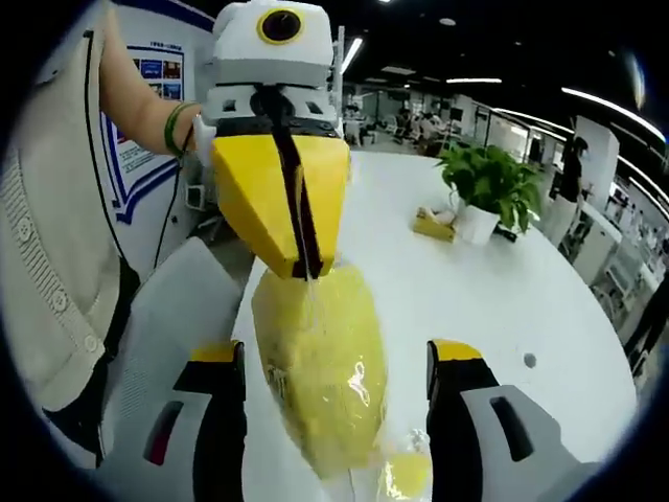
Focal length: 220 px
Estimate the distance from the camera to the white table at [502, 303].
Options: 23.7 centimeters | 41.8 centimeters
41.8 centimeters
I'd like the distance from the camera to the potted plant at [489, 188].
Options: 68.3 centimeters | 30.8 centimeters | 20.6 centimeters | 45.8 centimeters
45.8 centimeters
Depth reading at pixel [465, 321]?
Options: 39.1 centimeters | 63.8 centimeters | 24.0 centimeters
39.1 centimeters
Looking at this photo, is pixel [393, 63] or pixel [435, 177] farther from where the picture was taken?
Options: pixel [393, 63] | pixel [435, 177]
pixel [393, 63]
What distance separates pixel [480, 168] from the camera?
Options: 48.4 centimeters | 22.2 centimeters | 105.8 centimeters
48.4 centimeters
